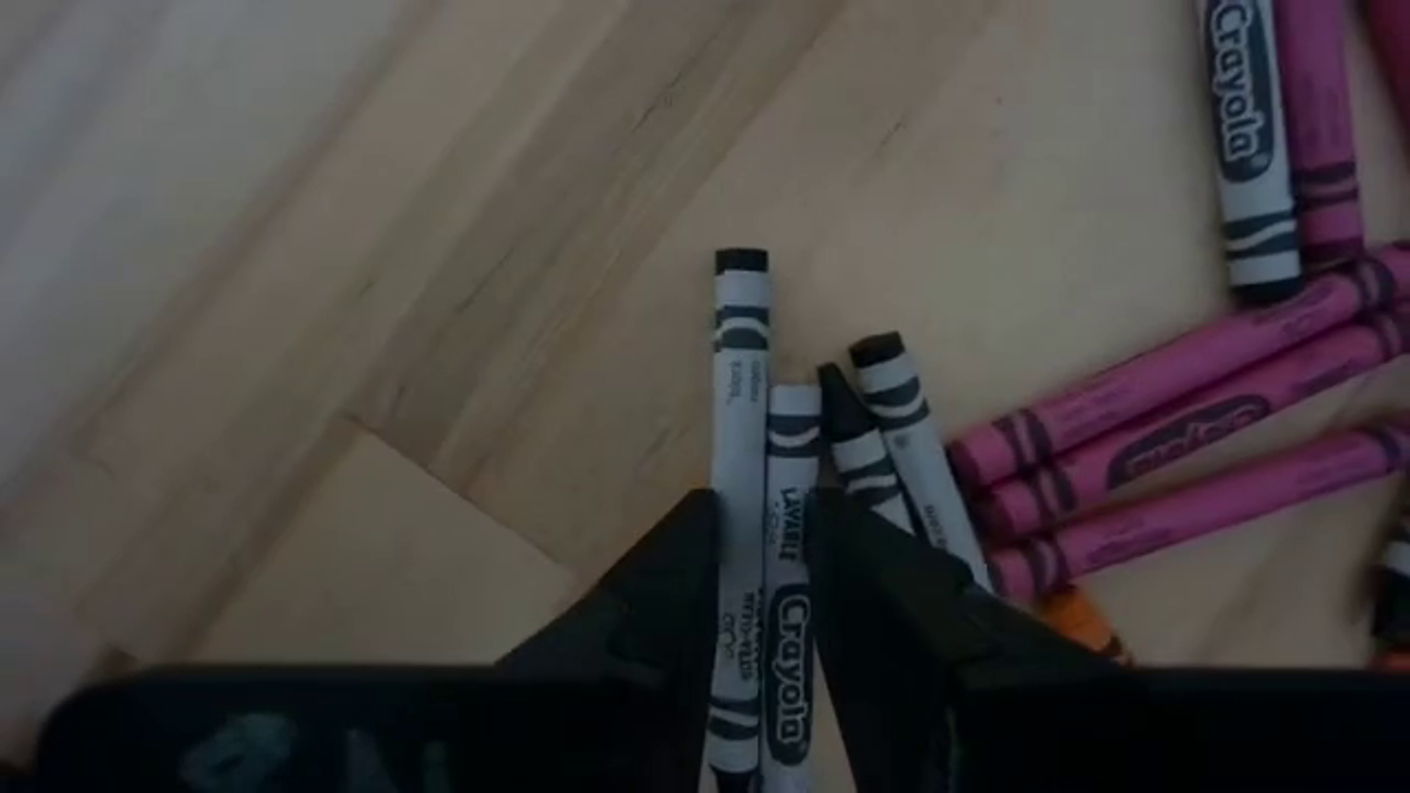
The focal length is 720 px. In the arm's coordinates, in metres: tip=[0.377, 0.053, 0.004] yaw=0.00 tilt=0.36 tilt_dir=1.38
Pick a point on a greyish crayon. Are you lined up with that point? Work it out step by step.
Greyish crayon: at (741, 265)
Going straight down, the gripper lands at: (776, 528)
Offset right in the image ≈ -0.005 m
Offset up in the image ≈ 0.039 m
Image right, in the arm's axes = (cos(yaw), sin(yaw)) = (cos(0.00), sin(0.00)) = (1.000, 0.000)
Image up, in the arm's axes = (-sin(yaw), cos(yaw)) = (0.000, 1.000)
Move = offset right × image right + offset up × image up = -0.005 × (1.000, 0.000) + 0.039 × (0.000, 1.000) = (-0.005, 0.039) m
New position = tip + move = (0.377, 0.053) + (-0.005, 0.039) = (0.372, 0.092) m
Distance to move = √((-0.005)² + 0.039²) = 0.039 m
Lined up (within 0.02 m)? 0.039 ≥ 0.02, so no
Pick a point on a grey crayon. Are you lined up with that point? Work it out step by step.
Grey crayon: at (1261, 254)
Going straight down, the gripper lands at: (776, 528)
Offset right in the image ≈ 0.077 m
Offset up in the image ≈ 0.042 m
Image right, in the arm's axes = (cos(yaw), sin(yaw)) = (cos(0.00), sin(0.00)) = (1.000, 0.000)
Image up, in the arm's axes = (-sin(yaw), cos(yaw)) = (0.000, 1.000)
Move = offset right × image right + offset up × image up = 0.077 × (1.000, 0.000) + 0.042 × (0.000, 1.000) = (0.077, 0.042) m
New position = tip + move = (0.377, 0.053) + (0.077, 0.042) = (0.454, 0.095) m
Distance to move = √(0.077² + 0.042²) = 0.088 m
Lined up (within 0.02 m)? 0.088 ≥ 0.02, so no
